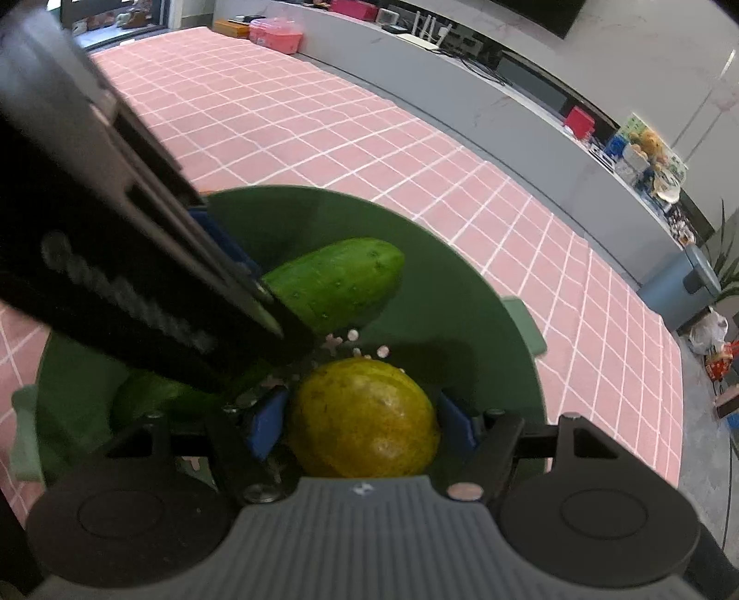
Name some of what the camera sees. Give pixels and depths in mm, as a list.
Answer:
- grey counter (485, 106): 1302 mm
- yellow-green lemon (365, 420): 118 mm

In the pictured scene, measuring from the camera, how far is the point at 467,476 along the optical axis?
0.06m

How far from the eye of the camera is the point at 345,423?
11.8 centimetres

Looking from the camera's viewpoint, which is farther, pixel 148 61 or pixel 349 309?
pixel 148 61

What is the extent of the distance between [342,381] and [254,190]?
0.10 m

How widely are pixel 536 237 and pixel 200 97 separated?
443 mm

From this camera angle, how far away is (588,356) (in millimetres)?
281

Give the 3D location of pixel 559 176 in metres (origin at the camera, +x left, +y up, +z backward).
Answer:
(-0.868, 0.600, -1.290)

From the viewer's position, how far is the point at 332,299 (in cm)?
14.7

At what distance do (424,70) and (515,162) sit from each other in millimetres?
615

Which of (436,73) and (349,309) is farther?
(436,73)

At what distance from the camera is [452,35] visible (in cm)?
131.2

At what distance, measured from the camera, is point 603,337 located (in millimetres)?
305

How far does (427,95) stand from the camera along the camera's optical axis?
4.660ft

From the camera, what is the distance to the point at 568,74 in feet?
3.74

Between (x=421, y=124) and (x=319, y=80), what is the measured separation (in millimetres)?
174

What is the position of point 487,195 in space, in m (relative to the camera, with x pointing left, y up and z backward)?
(-0.143, 0.134, -0.373)

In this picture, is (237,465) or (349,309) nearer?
(237,465)
